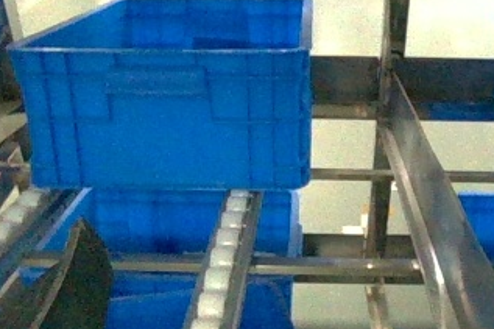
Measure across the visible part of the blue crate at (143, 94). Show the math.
Actual span: about 30.6 cm
Edges: (24, 94), (310, 94)
Span in pixels = 310 - 24 = 286 px
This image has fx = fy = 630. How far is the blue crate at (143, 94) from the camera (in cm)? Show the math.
Distance from the camera = focal length * actual span / span in pixels = 630 * 30.6 / 286 = 67.4 cm
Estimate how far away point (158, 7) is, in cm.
107.5
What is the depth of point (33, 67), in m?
0.654
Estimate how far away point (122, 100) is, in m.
0.668
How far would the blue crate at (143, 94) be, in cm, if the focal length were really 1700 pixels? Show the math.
Distance from the camera = focal length * actual span / span in pixels = 1700 * 30.6 / 286 = 181.9 cm
